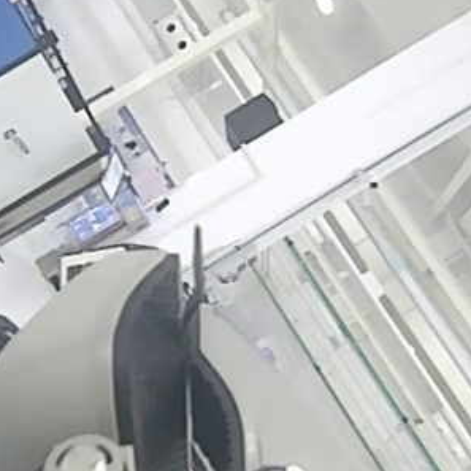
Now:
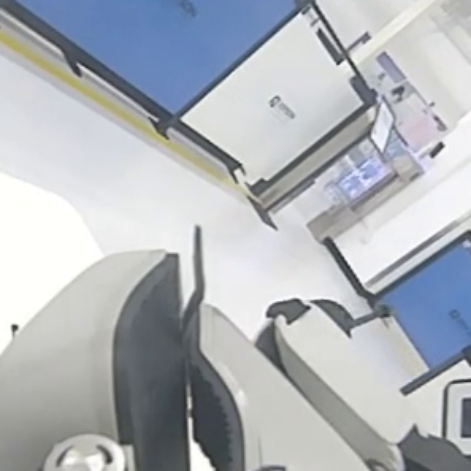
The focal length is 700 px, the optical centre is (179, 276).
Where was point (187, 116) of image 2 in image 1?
out of view
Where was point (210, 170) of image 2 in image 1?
out of view
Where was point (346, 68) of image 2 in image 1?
[83, 116]
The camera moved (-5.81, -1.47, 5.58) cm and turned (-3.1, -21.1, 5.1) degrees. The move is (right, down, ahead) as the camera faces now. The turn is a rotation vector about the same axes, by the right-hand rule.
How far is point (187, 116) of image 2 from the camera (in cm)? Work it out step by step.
In image 1: out of view, so can't triangulate
Estimated depth ≈ 286.0 cm
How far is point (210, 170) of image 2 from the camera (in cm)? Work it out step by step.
In image 1: out of view, so can't triangulate
Estimated depth ≈ 306.4 cm
